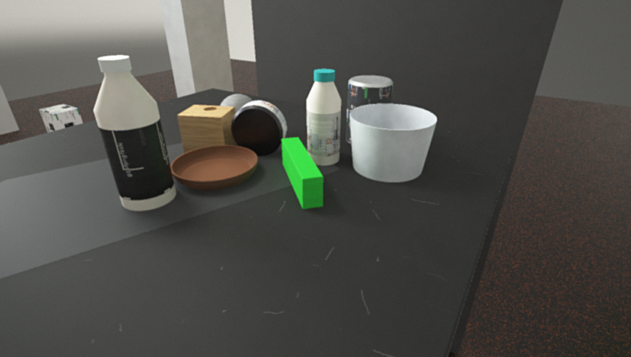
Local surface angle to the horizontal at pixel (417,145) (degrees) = 83
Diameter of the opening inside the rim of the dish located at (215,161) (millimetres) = 118
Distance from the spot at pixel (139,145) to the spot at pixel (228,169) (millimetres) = 147
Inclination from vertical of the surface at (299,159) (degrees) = 90
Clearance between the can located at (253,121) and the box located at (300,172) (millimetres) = 23
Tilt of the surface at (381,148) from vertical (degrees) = 7
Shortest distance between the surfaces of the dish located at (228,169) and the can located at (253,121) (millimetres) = 7
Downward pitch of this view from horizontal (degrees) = 28
